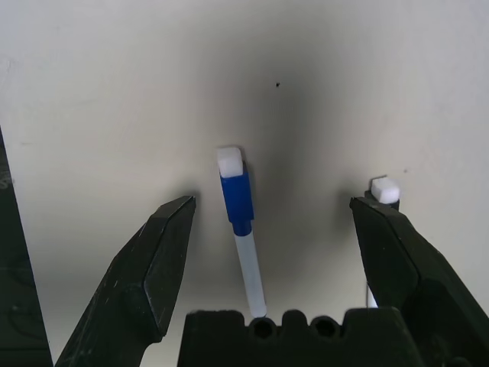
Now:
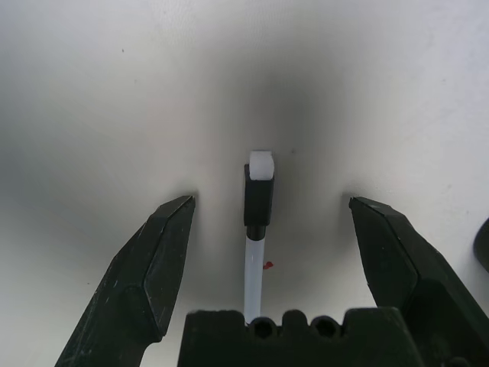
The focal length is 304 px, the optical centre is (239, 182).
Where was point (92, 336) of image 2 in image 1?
on the gripper
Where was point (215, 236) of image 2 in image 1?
[333, 257]
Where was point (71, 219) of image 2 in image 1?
[210, 269]
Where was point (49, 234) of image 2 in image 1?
[191, 286]
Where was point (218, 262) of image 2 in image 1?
[336, 278]
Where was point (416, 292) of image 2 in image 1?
on the gripper
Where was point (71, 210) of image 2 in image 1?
[210, 263]
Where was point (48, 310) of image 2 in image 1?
hidden
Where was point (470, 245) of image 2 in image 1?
out of view
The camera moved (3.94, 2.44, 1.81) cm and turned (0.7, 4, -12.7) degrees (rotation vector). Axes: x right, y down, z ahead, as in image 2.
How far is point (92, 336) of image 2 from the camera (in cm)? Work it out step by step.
Same point in image 1: it moves with the camera, so can't triangulate
Depth by eye ≈ 6.4 cm
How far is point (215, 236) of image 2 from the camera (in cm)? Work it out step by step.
Same point in image 1: (333, 257)
Lens distortion: small
Without the rotation = (333, 257) rotated by (-0.7, -4, 12.7) degrees = (292, 276)
Parallax in x = 292 - 215 = 77 px
Pixels from centre = 292 - 239 = 53 px
Depth = (focal length · move right - pixels from centre · move ahead) / parallax = (304 · 3.94 - 53 · 1.81) / 77 = (1197.76 - 95.93) / 77 = 1101.83 / 77 = 14.3 cm
